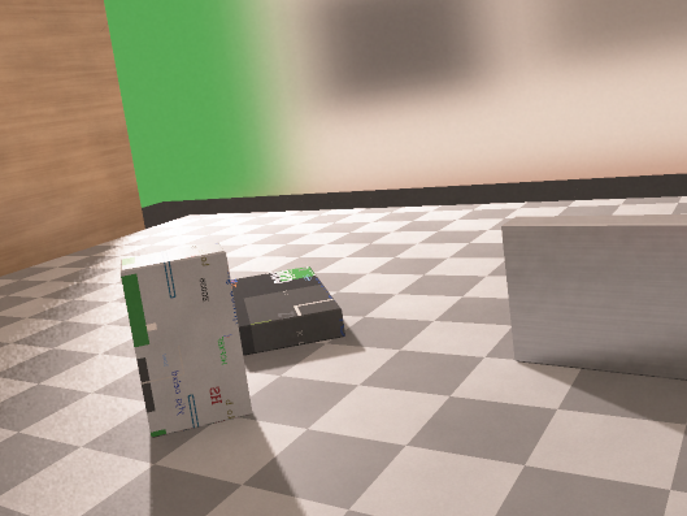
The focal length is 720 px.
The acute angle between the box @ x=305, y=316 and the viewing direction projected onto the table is 10 degrees.
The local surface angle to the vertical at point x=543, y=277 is 0 degrees.
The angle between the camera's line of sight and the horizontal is 13 degrees.
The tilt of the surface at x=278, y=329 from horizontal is 90 degrees.
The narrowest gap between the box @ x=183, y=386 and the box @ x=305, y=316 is 1.9 inches.
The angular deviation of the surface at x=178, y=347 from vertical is 0 degrees.
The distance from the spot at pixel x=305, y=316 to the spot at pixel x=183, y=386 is 3.9 inches.
